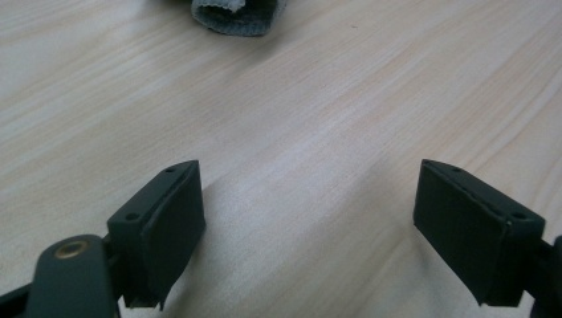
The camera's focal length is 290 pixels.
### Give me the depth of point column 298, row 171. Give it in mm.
116

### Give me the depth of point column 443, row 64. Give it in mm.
149

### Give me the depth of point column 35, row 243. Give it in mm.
96

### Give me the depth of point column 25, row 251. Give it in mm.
95

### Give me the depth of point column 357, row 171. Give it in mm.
118

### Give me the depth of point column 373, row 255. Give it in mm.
104

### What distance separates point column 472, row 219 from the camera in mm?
71

